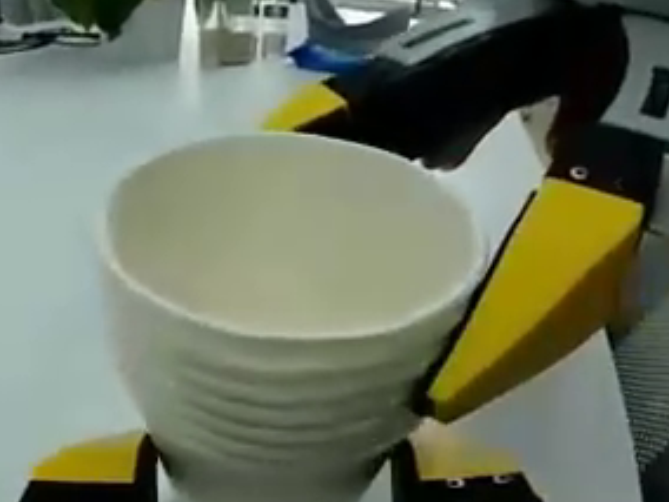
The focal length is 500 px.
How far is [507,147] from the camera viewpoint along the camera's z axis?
50.5cm

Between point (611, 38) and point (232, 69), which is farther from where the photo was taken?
point (232, 69)

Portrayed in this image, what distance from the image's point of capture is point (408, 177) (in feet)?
0.37

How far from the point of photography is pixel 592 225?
0.283 ft

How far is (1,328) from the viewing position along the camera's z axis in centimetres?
19.7

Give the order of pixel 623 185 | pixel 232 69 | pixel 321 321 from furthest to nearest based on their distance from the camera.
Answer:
pixel 232 69 > pixel 321 321 > pixel 623 185

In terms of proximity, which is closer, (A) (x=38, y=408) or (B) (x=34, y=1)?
(A) (x=38, y=408)

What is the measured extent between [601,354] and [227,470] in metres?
0.23

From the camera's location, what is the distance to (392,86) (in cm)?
14.8

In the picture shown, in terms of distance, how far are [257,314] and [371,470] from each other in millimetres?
44

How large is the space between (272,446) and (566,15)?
157 mm

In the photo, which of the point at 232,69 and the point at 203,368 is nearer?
the point at 203,368

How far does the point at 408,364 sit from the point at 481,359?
14 millimetres

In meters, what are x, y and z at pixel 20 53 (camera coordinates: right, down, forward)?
(-0.580, -0.362, 0.739)

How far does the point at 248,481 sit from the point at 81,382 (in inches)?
5.25

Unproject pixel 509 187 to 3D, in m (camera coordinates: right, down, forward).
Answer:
(0.154, -0.052, 0.414)

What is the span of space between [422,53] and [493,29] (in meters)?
0.03

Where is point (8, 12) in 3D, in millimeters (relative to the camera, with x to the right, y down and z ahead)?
(-1019, -741, 1194)

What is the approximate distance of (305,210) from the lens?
0.374 feet

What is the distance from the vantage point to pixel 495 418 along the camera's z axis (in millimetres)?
198

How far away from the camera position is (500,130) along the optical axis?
1.804ft

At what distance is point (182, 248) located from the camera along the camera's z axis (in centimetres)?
10.4

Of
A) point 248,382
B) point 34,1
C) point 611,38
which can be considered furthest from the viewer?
point 34,1
